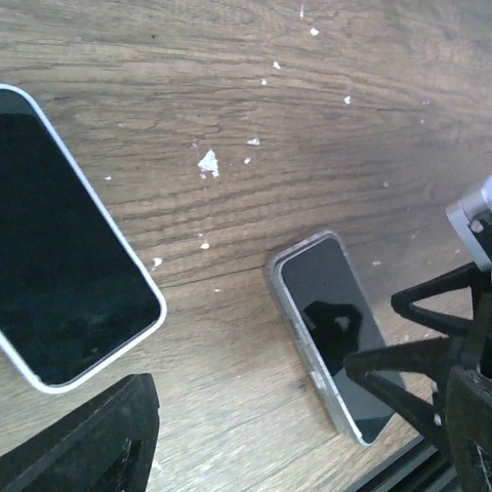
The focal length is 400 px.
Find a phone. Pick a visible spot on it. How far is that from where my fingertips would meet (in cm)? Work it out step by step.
Where the fingertips would meet: at (301, 395), depth ≈ 9.5 cm
Phone: at (317, 289), depth ≈ 29.4 cm
Forward = object depth - fingertip depth = 29.4 - 9.5 = 19.9 cm
Right of the fingertips ≈ 1.2 cm
Down from the fingertips ≈ -0.6 cm
Straight-line distance = √(forward² + right² + down²) = √(19.9² + 1.2² + (-0.6)²) = 19.9 cm
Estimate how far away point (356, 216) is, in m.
0.350
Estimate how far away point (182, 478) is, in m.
0.234
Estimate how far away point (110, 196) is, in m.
0.236
